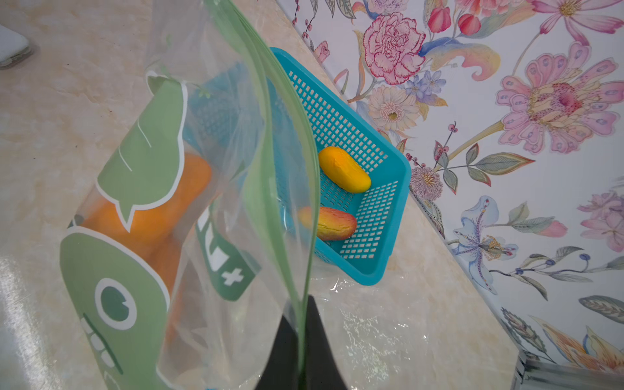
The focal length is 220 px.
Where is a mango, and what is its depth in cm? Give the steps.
Position in the image: (341, 168)
Endpoints: (323, 149), (363, 191)
Size in the image = sqrt((363 - 323)^2 + (191 - 149)^2) = 58 px
Actual size: about 11.3 cm
Distance from the camera = focal length * actual size / size in the image = 220 * 11.3 / 58 = 42.9 cm
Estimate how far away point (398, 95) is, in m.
0.524
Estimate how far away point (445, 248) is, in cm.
53.2
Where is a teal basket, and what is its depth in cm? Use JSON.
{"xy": [360, 255], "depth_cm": 34.9}
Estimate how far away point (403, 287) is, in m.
0.438
